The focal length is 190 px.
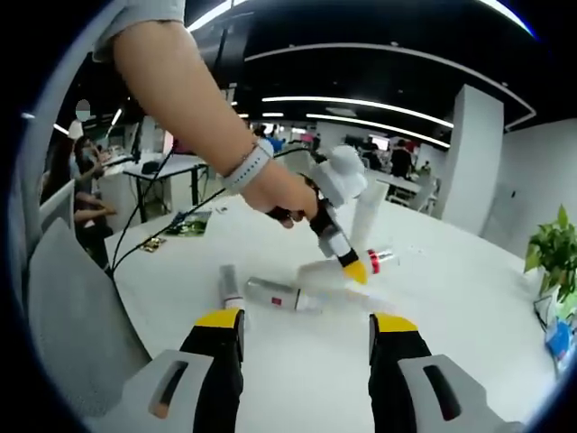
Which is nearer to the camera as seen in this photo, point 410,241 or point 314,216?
point 314,216

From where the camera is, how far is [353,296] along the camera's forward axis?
314 mm

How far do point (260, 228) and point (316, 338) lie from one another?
13.34 inches

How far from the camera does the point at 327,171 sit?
0.237 metres

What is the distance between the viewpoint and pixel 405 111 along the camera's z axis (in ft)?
11.227

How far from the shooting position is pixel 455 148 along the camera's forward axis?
1.910 m

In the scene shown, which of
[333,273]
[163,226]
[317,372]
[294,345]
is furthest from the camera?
[163,226]

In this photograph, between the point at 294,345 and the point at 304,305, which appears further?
the point at 304,305

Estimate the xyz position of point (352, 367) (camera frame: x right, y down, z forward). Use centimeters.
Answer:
(6.7, 17.9, 18.6)

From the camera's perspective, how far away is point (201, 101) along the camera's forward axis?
0.478 ft

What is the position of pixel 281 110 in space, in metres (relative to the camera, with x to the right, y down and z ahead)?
(-0.543, -3.385, 4.835)

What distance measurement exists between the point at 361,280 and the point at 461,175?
2.755 metres

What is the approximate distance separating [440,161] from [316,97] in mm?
3875

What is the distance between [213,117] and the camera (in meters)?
0.163

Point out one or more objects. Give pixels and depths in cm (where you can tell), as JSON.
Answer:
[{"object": "tube", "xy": [366, 213], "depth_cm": 35.6}, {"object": "pale bottle", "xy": [317, 271], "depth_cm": 29.5}, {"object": "white table", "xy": [469, 307]}, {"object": "pump bottle", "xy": [380, 260], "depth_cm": 27.9}]

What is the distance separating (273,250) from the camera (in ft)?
1.373

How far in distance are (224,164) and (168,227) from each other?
0.356 meters

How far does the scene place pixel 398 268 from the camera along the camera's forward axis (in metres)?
0.412
